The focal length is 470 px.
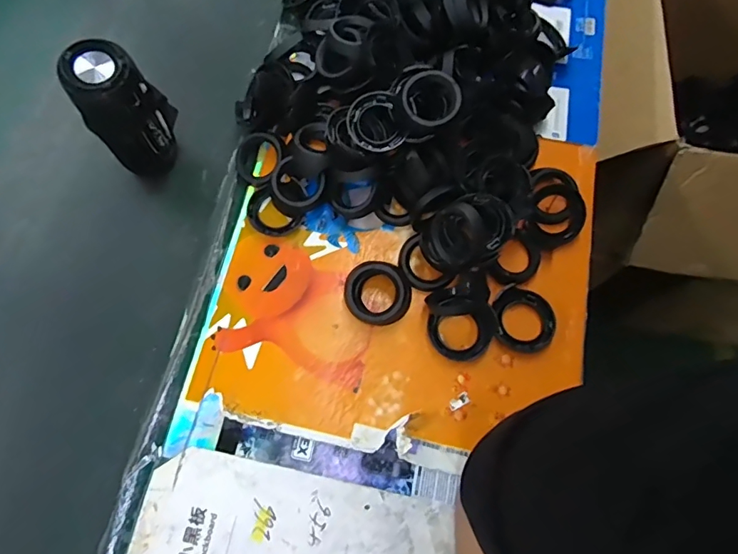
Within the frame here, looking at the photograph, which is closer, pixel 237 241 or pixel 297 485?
pixel 297 485

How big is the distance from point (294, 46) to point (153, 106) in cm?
18.2

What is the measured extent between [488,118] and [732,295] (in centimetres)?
89.8

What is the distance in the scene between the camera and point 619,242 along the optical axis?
2.827ft

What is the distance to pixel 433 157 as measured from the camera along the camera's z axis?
1.644 ft

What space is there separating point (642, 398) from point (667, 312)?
0.239 m

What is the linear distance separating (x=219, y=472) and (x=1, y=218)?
1.302 feet

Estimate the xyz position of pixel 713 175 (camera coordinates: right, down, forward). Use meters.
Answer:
(0.454, -0.134, 0.635)

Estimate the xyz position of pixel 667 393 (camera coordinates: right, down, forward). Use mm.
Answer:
(779, 305, 1255)

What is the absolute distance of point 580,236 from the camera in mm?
515

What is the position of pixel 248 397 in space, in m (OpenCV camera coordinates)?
(-0.115, 0.115, 0.449)

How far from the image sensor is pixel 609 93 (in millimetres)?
699

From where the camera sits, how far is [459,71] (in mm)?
486

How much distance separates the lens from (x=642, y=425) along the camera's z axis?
1.242 m

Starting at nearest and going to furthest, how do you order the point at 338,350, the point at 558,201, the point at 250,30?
the point at 338,350, the point at 558,201, the point at 250,30

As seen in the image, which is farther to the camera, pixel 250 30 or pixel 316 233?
pixel 250 30

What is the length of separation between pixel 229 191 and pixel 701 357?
1276mm

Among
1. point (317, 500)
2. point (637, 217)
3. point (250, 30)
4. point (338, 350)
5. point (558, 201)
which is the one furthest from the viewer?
point (637, 217)

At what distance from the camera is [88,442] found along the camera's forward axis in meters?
0.587

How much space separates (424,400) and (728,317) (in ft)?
3.383

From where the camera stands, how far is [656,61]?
2.141ft

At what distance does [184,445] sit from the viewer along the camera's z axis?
0.435 m

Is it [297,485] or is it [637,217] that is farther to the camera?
[637,217]
